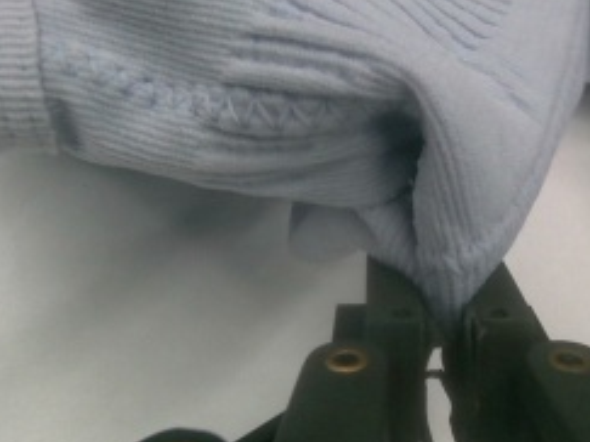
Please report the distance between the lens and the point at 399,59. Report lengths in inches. Approx. 3.2 in
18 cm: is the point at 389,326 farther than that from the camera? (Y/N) N
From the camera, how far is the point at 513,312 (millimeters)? Approx. 76 mm
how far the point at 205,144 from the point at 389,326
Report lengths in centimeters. Approx. 5.0 cm
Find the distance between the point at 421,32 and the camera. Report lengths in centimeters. Approx. 9.1 cm
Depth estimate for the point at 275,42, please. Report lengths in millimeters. Approx. 82 mm
